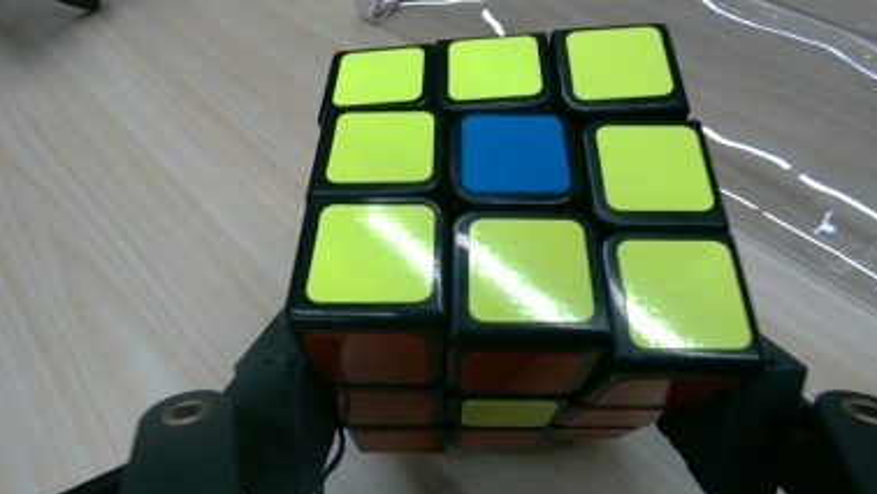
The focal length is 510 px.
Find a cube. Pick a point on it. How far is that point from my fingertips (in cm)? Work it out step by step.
Where the fingertips would meet: at (491, 307), depth ≈ 11.2 cm
Cube: at (365, 309), depth ≈ 5.9 cm
Forward = object depth − fingertip depth = 5.9 − 11.2 = -5.3 cm
Right of the fingertips ≈ -1.9 cm
Down from the fingertips ≈ -0.3 cm
Total distance = √(forward² + right² + down²) = √((-5.3)² + (-1.9)² + (-0.3)²) = 5.6 cm
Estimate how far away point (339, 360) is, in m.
0.07
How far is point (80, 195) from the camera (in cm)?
16.7
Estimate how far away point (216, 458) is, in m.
0.06
